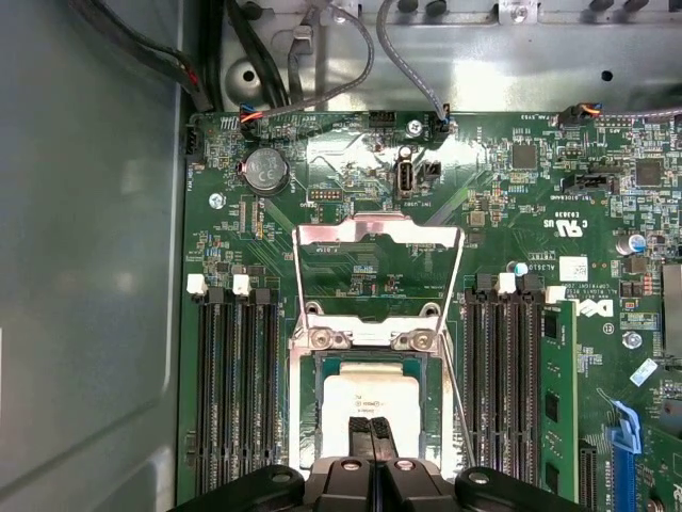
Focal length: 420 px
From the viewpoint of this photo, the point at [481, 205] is 0.198 m away.
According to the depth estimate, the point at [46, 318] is 0.117 m from the camera.
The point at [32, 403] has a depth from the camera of 0.111 m.
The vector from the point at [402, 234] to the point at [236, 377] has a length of 0.106 m.
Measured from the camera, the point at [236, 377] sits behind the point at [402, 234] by 0.047 m.
